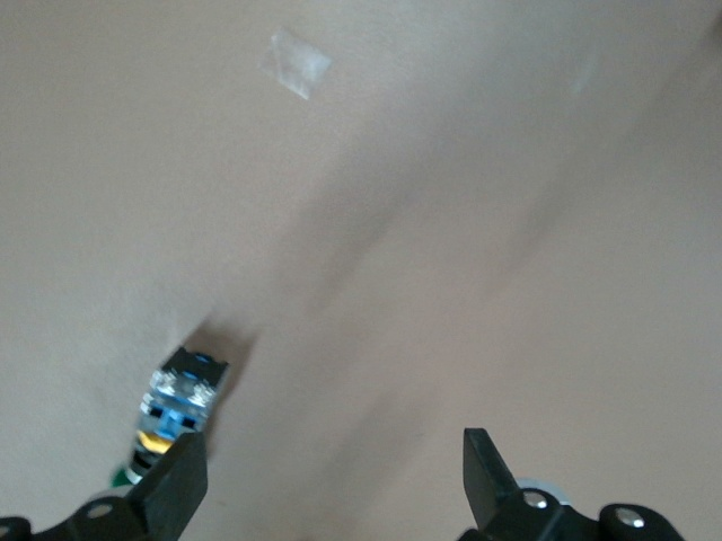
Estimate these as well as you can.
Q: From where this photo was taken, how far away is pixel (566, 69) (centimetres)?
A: 23.1 cm
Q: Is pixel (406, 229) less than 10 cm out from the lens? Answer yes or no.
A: No
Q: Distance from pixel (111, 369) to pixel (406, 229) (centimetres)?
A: 17.9 cm
